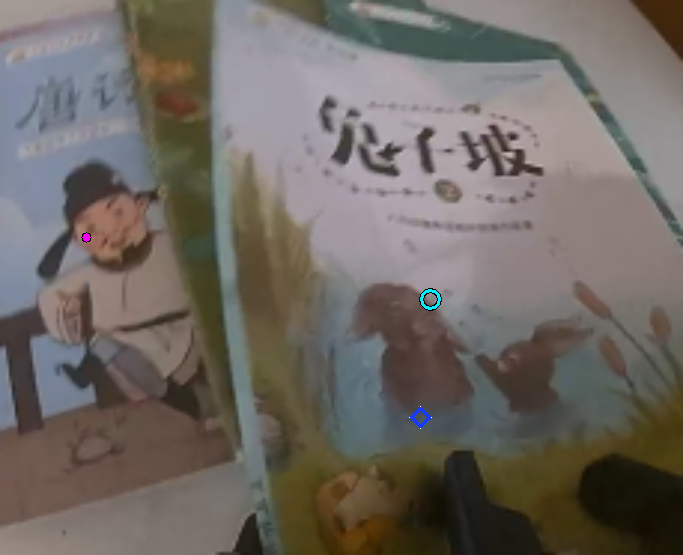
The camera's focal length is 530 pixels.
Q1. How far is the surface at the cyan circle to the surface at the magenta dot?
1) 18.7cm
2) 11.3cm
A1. 2

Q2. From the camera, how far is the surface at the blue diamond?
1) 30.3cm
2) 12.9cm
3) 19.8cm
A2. 2

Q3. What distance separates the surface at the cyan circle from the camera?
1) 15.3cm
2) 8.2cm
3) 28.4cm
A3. 1

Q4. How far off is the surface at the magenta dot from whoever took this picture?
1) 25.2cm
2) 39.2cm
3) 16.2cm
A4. 3

